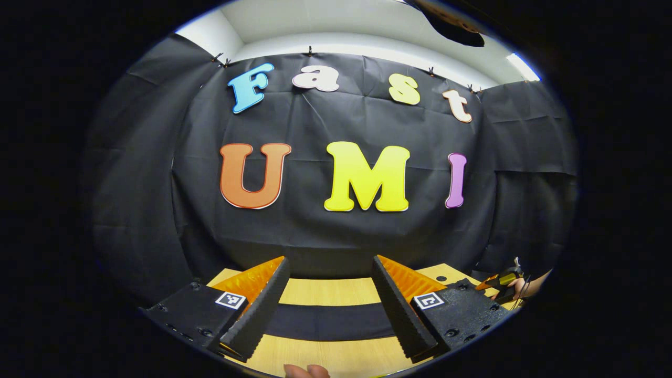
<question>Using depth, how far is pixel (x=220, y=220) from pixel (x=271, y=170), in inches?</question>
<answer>~13.2 in</answer>
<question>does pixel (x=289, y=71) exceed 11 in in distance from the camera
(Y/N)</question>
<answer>Y</answer>
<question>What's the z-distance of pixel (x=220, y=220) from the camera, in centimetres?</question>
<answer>~58.3 cm</answer>
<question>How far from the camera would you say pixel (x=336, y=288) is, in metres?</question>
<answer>~0.551 m</answer>
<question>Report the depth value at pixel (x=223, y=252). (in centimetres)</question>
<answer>~58.5 cm</answer>
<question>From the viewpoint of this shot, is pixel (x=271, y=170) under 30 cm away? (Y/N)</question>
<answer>N</answer>
